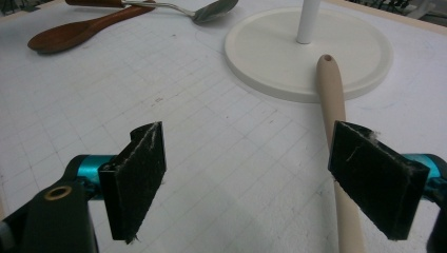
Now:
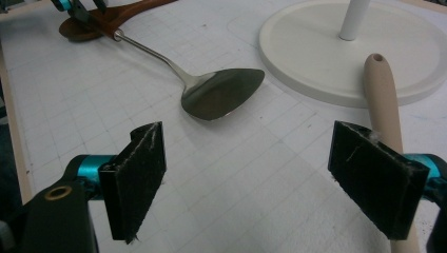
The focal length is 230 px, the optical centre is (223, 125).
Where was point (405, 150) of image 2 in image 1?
hidden
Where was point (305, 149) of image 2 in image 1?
[267, 142]
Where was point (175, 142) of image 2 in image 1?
hidden
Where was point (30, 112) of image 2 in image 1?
out of view
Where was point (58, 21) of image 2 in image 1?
[26, 35]
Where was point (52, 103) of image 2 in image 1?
[22, 116]
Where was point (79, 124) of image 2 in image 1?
[51, 135]
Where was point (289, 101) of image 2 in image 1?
[253, 101]
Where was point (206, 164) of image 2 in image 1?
[176, 163]
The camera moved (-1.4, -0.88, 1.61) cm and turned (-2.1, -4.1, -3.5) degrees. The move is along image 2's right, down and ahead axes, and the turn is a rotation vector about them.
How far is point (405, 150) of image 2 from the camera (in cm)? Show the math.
Match in image 1: hidden, so can't triangulate
Depth by eye ≈ 18.5 cm
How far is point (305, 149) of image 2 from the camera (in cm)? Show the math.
Match in image 1: (267, 142)
Lens distortion: small
Corrected for the turn = (267, 142) rotated by (2.1, 4.1, 3.5) degrees = (283, 137)
Disparity in x = 283 - 305 = -22 px
Pixels from centre = 283 - 223 = 60 px
Depth = (focal length * move right - pixels from centre * move ahead) / disparity = (230 * (-1.4) - 60 * 1.61) / (-22) = (-322 - 96.6) / (-22) = -418.6 / (-22) = 19.0 cm
